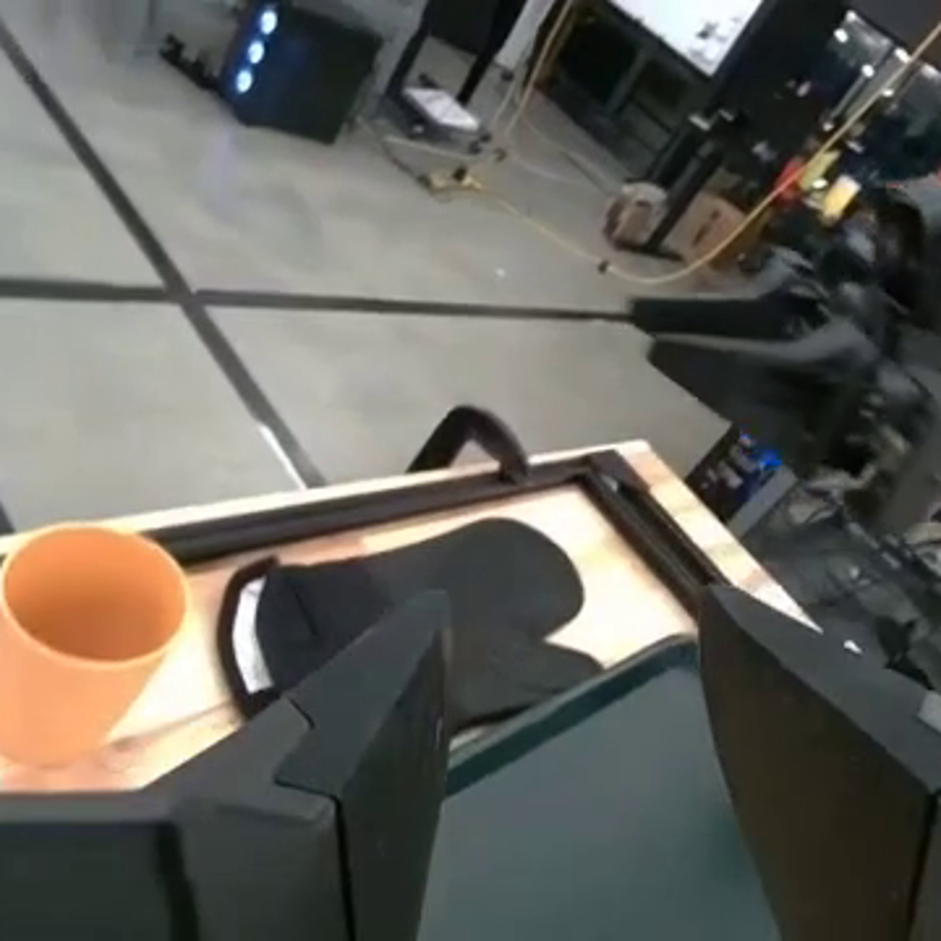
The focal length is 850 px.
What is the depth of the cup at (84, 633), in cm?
40.0
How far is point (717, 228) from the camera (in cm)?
533.2
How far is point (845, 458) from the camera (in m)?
0.320
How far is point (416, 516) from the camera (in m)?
0.685
